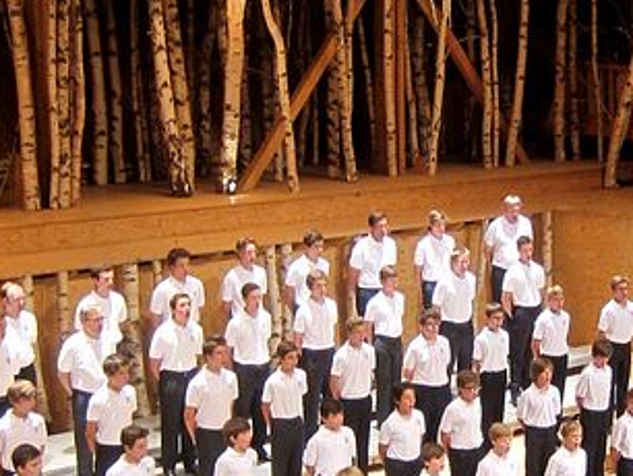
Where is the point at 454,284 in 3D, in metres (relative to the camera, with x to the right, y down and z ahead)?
(1.09, 0.37, 13.14)

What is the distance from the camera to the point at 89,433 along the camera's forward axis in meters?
10.8

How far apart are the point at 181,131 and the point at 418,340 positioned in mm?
3787

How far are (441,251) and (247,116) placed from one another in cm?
354

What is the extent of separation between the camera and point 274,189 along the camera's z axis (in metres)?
15.3

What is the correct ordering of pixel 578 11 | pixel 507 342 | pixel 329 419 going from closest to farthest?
pixel 329 419 < pixel 507 342 < pixel 578 11

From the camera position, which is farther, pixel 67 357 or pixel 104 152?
pixel 104 152

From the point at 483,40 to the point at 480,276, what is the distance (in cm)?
263

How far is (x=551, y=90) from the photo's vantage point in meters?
18.8

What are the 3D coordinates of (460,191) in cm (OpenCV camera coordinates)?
(139, -45, 1598)

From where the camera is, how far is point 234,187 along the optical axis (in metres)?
15.0

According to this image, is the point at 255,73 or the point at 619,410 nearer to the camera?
the point at 619,410

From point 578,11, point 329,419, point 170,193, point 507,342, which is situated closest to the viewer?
point 329,419

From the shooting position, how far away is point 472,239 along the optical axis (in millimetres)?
15958

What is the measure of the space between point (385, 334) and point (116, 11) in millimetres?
4950

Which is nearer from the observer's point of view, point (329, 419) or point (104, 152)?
point (329, 419)

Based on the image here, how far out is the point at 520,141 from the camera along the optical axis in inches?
714

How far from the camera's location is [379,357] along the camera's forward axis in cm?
1283

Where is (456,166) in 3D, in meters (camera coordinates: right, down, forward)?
(1.45, -0.74, 17.28)

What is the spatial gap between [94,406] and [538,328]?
3719mm

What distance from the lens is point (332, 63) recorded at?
16016 mm

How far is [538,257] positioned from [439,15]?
2.59 metres

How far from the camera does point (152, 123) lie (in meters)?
16.2
